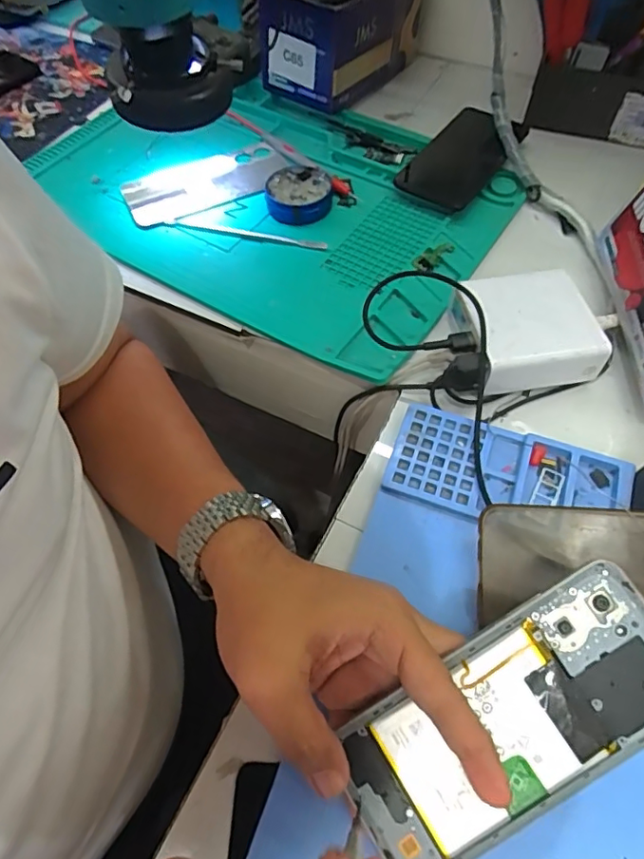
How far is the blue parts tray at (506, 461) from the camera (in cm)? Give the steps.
Edge pixels: (393, 447), (627, 508)
Physical span ≈ 15.8 cm
Span in pixels = √((627 - 393)² + (508 - 447)²) = 242 px
Focal length ≈ 540 px
Depth = focal length · physical span / span in pixels = 540 · 15.8 / 242 = 35.3 cm
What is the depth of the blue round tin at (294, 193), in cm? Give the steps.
Edge pixels: (265, 196), (333, 196)
Physical span ≈ 6.4 cm
Span in pixels = 333 - 265 = 68 px
Depth = focal length · physical span / span in pixels = 540 · 6.4 / 68 = 50.8 cm
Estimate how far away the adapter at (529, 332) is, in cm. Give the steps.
Edge pixels: (455, 324), (588, 305)
Physical span ≈ 10.0 cm
Span in pixels = √((588 - 455)² + (324 - 305)²) = 134 px
Depth = focal length · physical span / span in pixels = 540 · 10.0 / 134 = 40.3 cm
